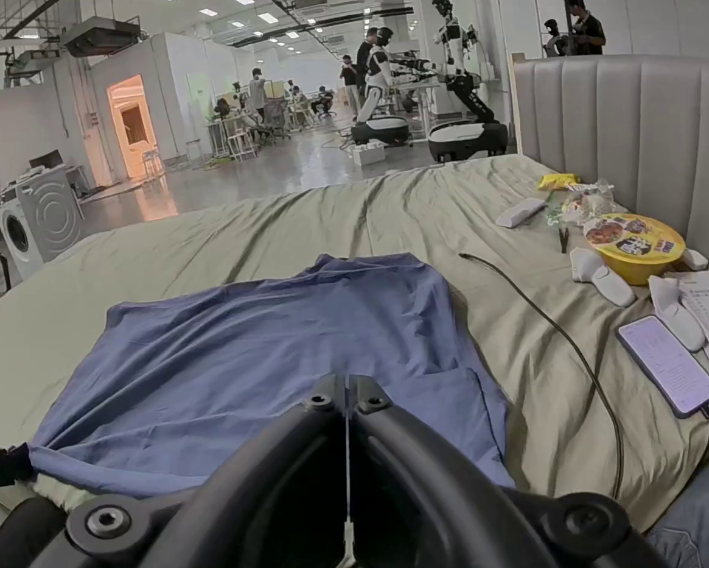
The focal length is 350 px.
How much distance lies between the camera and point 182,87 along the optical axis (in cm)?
573.3

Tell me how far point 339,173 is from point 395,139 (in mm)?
957

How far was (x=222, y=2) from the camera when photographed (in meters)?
5.45

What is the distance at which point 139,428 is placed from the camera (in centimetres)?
37.1

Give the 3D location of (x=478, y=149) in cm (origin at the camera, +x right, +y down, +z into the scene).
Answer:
(105.4, -110.3, 262.2)

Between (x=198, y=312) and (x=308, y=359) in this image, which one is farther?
(x=198, y=312)

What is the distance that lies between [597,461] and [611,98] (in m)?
0.73

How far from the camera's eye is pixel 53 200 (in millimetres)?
2053

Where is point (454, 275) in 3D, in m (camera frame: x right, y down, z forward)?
(0.171, -0.011, 0.578)

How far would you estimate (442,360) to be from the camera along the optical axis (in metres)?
0.42

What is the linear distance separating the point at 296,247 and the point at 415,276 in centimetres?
32.8

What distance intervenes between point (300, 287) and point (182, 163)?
7.05 metres

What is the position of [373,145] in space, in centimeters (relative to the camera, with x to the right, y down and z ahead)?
(21.6, -147.7, 350.9)

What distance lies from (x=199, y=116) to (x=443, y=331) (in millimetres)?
7709

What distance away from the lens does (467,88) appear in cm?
252.6

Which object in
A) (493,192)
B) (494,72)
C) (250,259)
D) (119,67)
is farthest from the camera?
(119,67)

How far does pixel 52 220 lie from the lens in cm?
206.1

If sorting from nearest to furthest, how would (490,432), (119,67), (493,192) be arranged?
(490,432) → (493,192) → (119,67)

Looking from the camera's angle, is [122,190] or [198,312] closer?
[198,312]

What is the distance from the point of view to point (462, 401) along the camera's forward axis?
343 mm

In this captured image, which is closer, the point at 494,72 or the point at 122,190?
the point at 494,72

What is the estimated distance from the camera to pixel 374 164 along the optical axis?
344.3 centimetres

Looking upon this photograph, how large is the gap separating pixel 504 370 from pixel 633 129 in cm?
59.2
